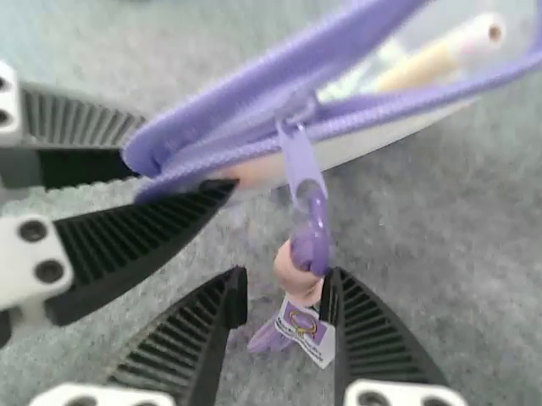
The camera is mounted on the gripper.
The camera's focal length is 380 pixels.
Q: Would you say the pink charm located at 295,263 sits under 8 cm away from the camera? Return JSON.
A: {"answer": false}
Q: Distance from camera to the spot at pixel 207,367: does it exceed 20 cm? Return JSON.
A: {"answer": false}
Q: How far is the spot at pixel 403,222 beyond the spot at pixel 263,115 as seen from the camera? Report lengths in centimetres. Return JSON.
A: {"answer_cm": 15.3}
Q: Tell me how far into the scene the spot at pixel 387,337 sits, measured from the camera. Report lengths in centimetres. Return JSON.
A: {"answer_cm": 9.1}
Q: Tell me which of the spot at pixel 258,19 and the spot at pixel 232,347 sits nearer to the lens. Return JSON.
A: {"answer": "spot at pixel 232,347"}
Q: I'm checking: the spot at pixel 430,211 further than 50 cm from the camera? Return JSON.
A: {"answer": false}
